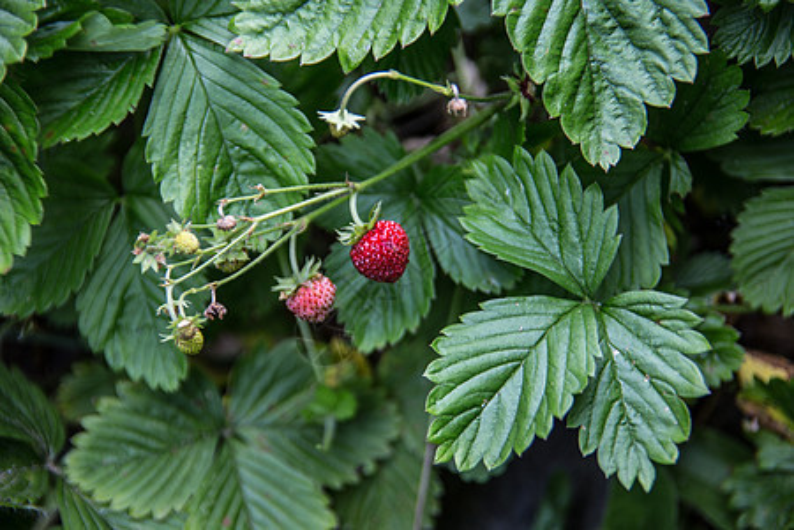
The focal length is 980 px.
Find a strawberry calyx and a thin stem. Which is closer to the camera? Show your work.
Strawberry calyx: at (297, 280), depth: about 21.3 cm
Thin stem: at (415, 156), depth: about 23.5 cm
Compare the depths: 21.3 < 23.5
Answer: strawberry calyx
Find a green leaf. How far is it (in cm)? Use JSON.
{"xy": [131, 290], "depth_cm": 23.9}
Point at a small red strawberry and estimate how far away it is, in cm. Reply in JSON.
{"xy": [376, 246], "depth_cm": 20.7}
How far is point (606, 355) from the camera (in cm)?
20.6
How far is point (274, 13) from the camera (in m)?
0.209
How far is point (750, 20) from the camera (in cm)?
21.6
